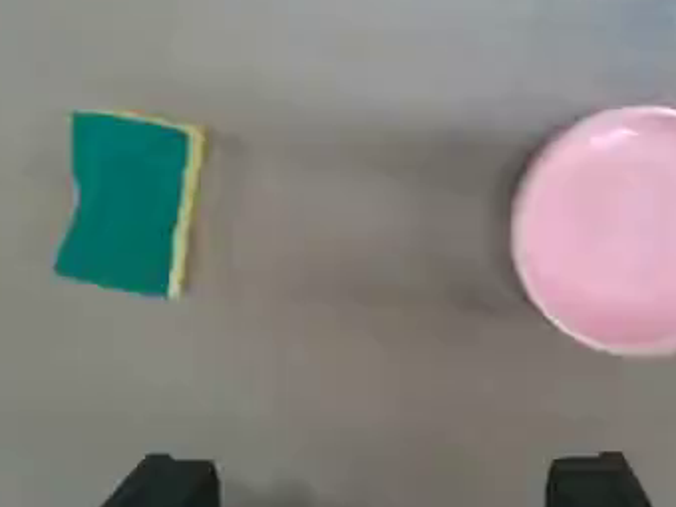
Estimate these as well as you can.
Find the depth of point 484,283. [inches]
~18.3 inches
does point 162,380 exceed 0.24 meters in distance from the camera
yes
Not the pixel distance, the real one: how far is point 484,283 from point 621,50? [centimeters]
~15.8 centimeters
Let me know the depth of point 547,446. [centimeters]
~48.9 centimeters
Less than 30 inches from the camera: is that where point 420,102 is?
yes
